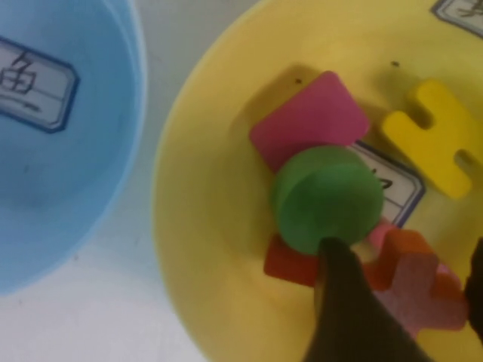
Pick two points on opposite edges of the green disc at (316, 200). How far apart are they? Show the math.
True size ≈ 3.2 cm
Opposite edges: (274, 213), (380, 181)
Apparent size = √((380 − 274)² + (213 − 181)²) = 111 px
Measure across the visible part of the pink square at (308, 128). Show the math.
True size ≈ 3.3 cm
Opposite edges: (265, 160), (352, 97)
Apparent size = √((352 − 265)² + (160 − 97)²) = 107 px
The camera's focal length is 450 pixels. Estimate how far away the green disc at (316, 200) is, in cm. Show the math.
Depth = focal length × true size / apparent size = 450 × 3.2 / 111 = 13.0 cm
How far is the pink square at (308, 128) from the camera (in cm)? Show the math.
Depth = focal length × true size / apparent size = 450 × 3.3 / 107 = 13.9 cm
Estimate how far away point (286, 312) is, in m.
0.156
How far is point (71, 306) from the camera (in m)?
0.177
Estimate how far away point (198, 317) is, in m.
0.128
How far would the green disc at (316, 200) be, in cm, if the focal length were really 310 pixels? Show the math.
Depth = focal length × true size / apparent size = 310 × 3.2 / 111 = 8.9 cm
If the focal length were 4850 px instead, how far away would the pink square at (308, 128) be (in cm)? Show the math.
Depth = focal length × true size / apparent size = 4850 × 3.3 / 107 = 149.6 cm
